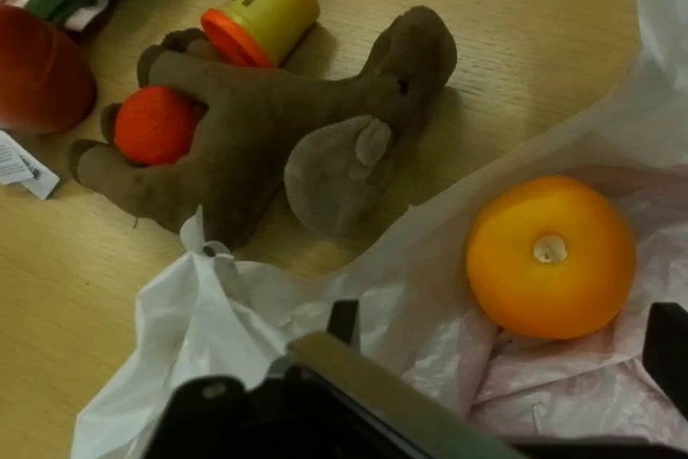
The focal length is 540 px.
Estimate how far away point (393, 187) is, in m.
0.308
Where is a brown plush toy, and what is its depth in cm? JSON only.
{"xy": [315, 125], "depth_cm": 26.5}
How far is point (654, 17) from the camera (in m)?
0.196
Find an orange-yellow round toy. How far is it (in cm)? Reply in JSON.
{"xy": [551, 264], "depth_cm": 22.8}
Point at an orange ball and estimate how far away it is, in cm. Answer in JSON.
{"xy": [156, 118], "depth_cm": 28.0}
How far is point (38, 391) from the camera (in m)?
0.318
